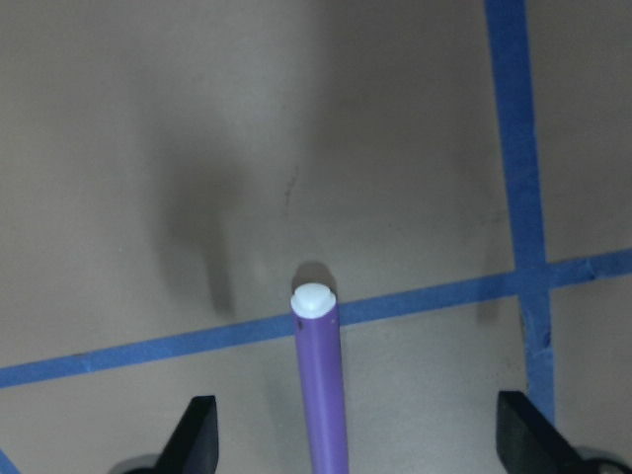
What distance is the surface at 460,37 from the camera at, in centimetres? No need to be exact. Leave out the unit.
12

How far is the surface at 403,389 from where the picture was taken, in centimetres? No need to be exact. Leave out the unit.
18

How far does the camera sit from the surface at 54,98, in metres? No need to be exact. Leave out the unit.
0.13

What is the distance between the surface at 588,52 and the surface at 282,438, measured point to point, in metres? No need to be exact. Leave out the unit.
0.18

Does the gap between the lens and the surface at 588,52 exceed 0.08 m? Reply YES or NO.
YES

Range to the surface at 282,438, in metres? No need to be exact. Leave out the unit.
0.20

